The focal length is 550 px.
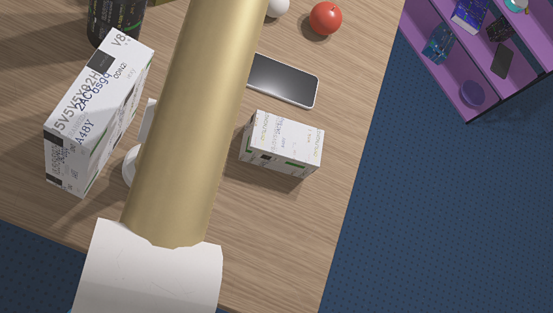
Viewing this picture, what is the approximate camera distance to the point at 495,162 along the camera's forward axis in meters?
2.319

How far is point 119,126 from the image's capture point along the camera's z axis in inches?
32.04

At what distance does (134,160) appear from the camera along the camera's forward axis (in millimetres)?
872

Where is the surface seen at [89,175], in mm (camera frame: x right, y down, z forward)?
(-264, 27, 774)

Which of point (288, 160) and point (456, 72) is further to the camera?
point (456, 72)

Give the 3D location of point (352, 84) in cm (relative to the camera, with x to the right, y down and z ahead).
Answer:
(15.5, -14.7, 112.3)

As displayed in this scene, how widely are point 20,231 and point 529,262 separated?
6.123 feet

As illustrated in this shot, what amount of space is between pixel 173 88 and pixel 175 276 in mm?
102

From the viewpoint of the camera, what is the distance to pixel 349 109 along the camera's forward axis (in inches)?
43.23

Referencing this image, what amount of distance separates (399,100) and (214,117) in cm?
203.5

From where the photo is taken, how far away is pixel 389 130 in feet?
7.150

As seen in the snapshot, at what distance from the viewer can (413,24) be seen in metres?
2.409

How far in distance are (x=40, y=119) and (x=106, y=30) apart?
178 millimetres

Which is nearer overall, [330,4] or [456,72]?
[330,4]

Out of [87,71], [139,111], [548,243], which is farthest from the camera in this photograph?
[548,243]

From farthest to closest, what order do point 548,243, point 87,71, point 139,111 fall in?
point 548,243 > point 139,111 > point 87,71

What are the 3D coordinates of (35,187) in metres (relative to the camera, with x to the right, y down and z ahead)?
(-0.368, 0.047, 0.840)

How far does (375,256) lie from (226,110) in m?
1.748

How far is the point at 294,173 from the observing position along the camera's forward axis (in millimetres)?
990

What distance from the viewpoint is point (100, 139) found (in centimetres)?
69.0

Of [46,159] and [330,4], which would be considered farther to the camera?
[330,4]

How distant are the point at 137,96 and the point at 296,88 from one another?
34.1cm

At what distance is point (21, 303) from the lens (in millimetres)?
1523
